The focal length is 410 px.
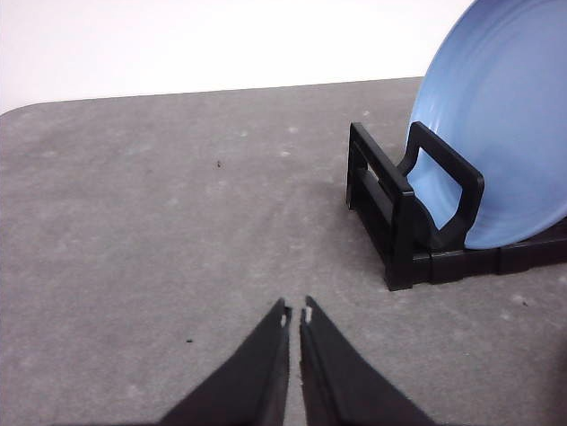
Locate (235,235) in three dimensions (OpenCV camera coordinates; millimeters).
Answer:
(-41, 19, 350)

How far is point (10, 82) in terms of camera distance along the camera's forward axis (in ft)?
2.17

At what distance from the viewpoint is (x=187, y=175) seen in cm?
44.5

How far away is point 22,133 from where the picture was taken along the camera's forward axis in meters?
0.57

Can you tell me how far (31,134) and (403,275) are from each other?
53.3 centimetres

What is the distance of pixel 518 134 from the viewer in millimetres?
293

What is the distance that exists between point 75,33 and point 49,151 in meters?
0.23

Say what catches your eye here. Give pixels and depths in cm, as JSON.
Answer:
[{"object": "grey table", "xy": [159, 223], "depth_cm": 37.1}, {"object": "black rack", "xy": [405, 223], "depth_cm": 25.7}]

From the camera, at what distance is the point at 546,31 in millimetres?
277

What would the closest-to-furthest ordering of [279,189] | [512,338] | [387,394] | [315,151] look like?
[387,394] < [512,338] < [279,189] < [315,151]

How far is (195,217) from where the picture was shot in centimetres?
37.6

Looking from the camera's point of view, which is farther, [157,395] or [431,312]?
[431,312]

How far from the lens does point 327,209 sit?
37.6 centimetres

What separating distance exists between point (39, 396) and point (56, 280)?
0.10 m

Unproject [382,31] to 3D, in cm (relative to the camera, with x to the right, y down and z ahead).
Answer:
(16.3, -29.8, 66.6)

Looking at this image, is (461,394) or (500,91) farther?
(500,91)

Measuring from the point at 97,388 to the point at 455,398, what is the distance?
198 millimetres

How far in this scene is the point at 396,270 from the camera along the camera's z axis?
10.94 inches
